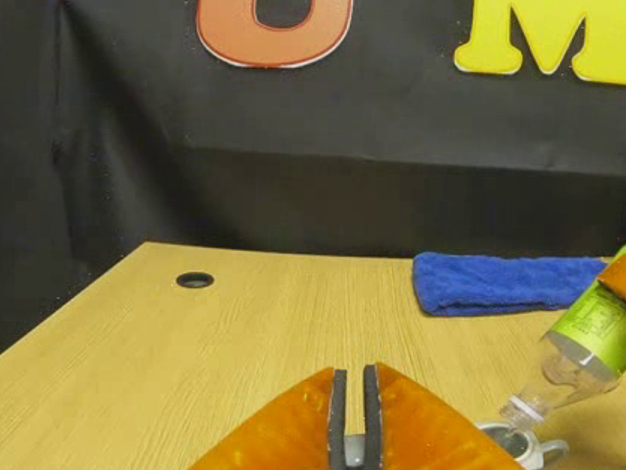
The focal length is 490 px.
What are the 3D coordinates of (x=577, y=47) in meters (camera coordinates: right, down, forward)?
(0.420, -0.330, 0.625)

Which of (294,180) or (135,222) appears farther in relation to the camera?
(135,222)

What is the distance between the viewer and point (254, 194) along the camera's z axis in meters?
0.785

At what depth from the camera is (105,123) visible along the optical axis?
2.629 ft

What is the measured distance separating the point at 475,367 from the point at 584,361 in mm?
254

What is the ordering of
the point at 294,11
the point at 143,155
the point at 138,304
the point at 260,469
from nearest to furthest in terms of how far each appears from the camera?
the point at 260,469 < the point at 138,304 < the point at 294,11 < the point at 143,155

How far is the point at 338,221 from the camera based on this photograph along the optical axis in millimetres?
775

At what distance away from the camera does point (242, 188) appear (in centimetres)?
78.5

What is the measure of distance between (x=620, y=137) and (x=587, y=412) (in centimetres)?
52.2

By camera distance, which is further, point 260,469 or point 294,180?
point 294,180

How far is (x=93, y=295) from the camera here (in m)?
0.596

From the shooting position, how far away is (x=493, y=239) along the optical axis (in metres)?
0.739

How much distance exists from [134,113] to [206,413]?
2.011ft

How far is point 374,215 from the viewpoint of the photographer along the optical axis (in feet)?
2.496

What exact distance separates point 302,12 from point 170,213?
456mm

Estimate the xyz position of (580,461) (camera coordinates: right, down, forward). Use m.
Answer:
(0.206, 0.216, 0.303)

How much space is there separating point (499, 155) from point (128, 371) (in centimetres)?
61.1

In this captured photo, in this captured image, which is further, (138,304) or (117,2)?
(117,2)

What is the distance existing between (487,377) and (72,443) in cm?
38.6

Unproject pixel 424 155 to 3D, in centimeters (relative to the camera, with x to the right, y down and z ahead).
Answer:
(17.1, -13.8, 71.6)

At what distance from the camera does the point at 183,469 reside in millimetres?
310

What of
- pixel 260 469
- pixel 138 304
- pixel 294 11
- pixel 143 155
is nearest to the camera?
pixel 260 469

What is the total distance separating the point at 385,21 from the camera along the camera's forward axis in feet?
2.243
